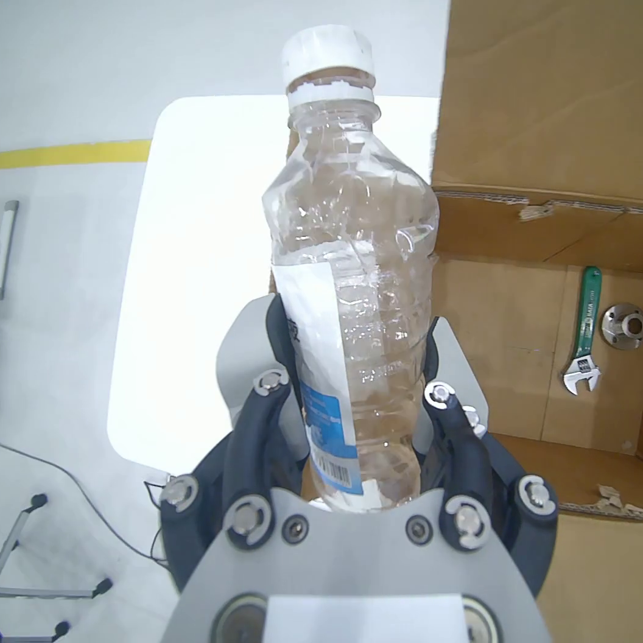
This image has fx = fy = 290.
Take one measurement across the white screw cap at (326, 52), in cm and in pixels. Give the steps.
Real size ≈ 3.0 cm
Edge pixels: (281, 59), (370, 47)
Size in pixels = √((370 − 281)² + (59 − 47)²) = 90 px
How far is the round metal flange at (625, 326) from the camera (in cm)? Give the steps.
Real size ≈ 5.7 cm
Edge pixels: (625, 302), (625, 349)
Size in pixels = 349 − 302 = 47 px
Distance = focal length × real size ÷ size in pixels = 290 × 5.7 ÷ 47 = 35.2 cm
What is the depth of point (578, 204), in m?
0.207
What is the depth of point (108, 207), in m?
1.141
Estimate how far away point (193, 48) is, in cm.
112.5
